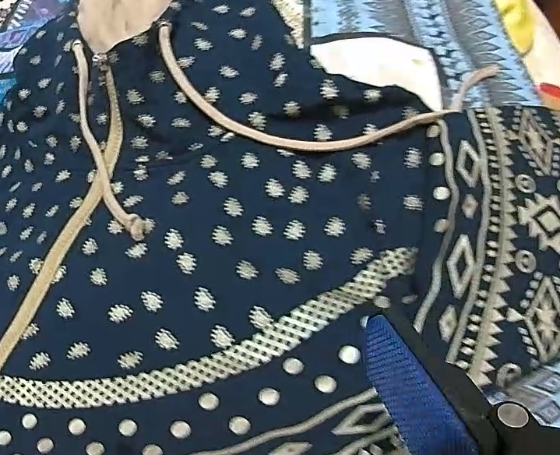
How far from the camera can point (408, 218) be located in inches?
10.53

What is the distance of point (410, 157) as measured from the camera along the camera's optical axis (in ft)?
0.929

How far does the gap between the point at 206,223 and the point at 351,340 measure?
108 mm

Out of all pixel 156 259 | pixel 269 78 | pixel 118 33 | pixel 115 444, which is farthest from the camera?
pixel 118 33

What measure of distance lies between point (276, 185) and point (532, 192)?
6.11 inches

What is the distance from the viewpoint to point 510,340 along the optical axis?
0.211m

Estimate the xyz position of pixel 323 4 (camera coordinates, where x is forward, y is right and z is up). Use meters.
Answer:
(0.354, 0.042, 0.175)

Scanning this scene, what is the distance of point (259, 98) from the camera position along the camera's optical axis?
31.0 cm

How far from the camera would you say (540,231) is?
23.8cm

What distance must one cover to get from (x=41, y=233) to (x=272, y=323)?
0.176 metres

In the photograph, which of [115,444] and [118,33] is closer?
[115,444]

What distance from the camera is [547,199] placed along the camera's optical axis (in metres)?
0.245

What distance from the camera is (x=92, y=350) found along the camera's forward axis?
0.235 m

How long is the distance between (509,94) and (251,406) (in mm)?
257

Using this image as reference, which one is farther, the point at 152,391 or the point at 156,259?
the point at 156,259

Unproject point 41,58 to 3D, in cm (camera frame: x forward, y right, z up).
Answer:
(36.6, -20.7, 14.9)

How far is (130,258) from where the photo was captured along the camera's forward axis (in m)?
0.266

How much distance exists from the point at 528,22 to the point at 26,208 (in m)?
0.498

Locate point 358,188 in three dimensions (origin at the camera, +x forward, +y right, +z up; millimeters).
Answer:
(284, 48, 22)

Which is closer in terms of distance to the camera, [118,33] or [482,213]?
[482,213]

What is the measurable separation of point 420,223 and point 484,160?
0.051 m

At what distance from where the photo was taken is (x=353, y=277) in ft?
0.833

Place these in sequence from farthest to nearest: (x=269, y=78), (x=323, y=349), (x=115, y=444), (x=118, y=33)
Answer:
1. (x=118, y=33)
2. (x=269, y=78)
3. (x=323, y=349)
4. (x=115, y=444)
